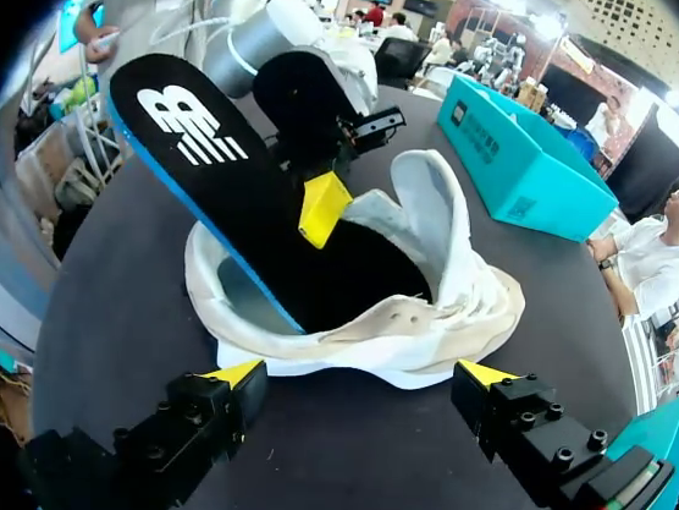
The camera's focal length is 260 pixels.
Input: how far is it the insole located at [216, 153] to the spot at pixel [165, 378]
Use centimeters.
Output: 19.2 centimeters
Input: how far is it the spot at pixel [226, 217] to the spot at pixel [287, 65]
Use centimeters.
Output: 13.7 centimeters
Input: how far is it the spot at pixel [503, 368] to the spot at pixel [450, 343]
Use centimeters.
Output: 11.4 centimeters
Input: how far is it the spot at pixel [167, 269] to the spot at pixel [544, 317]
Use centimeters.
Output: 45.8 centimeters
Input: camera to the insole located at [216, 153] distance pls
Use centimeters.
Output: 9.2 centimeters
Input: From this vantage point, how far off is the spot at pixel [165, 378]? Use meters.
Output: 0.166 meters
